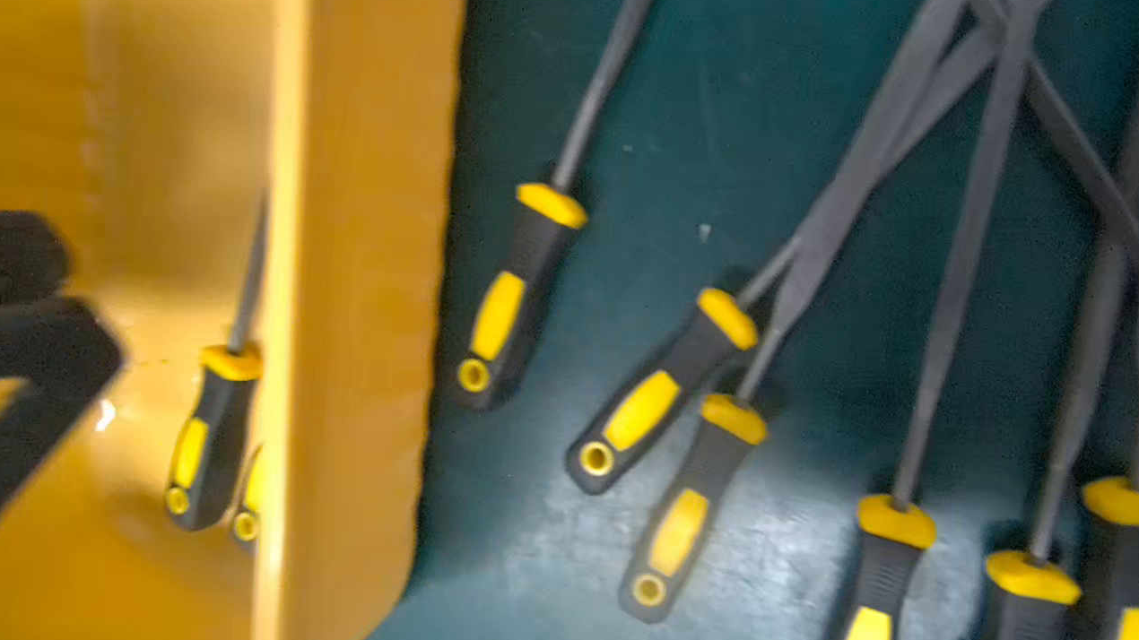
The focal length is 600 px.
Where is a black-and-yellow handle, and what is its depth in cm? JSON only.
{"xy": [720, 330], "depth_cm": 15.0}
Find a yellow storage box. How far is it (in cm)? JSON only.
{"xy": [98, 35], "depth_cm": 20.5}
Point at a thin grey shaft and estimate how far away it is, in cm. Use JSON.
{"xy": [1019, 35], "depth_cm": 13.2}
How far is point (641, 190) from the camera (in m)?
0.16
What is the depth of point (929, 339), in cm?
14.5
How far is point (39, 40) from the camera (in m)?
0.19
